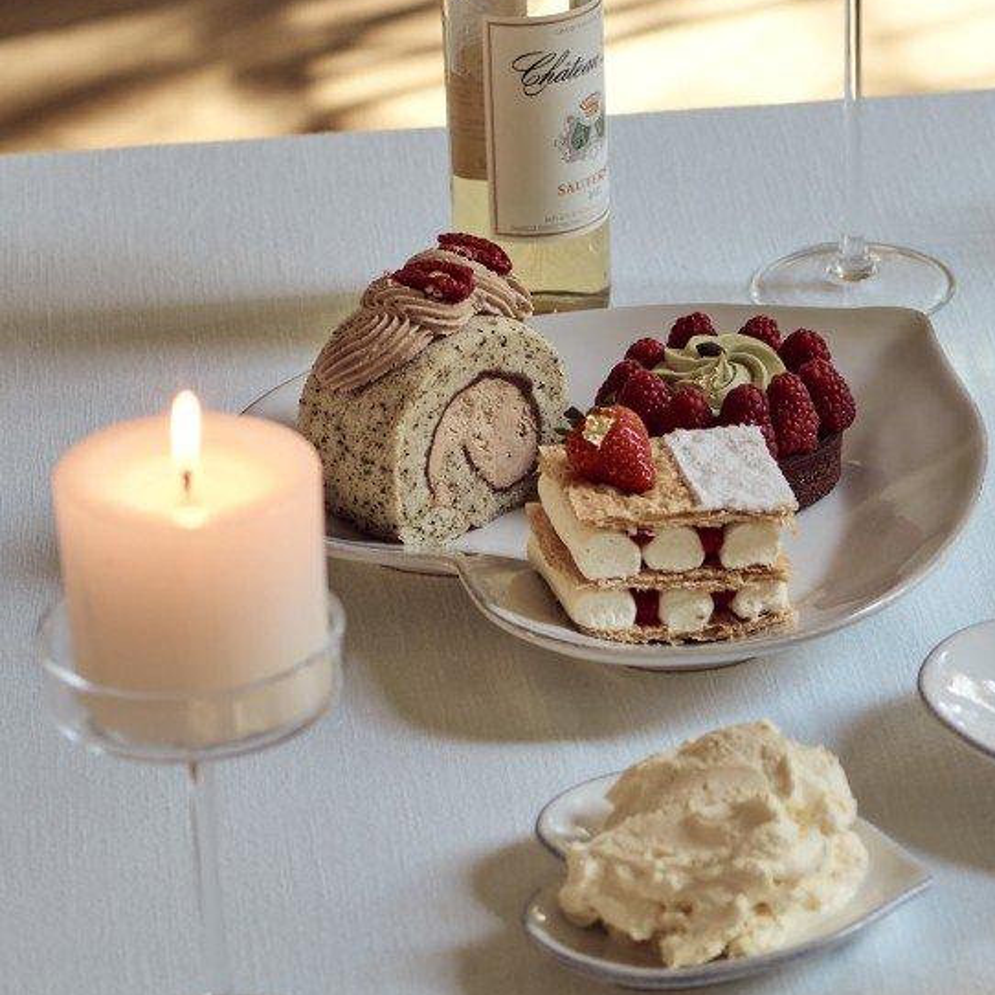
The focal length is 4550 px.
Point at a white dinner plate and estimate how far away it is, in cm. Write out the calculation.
Position in the image: (830, 536)
Endpoints: (336, 553), (984, 448)
Span in the image = √((984 - 336)² + (553 - 448)²) = 656 px
Actual span ≈ 22.3 cm
Distance from the camera = focal length × actual span / span in the image = 4550 × 22.3 / 656 = 154.7 cm
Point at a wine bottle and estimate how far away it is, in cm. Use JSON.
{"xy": [525, 32], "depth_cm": 157.3}
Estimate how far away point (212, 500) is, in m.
1.189
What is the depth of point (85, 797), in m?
1.379
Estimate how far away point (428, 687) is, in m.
1.443
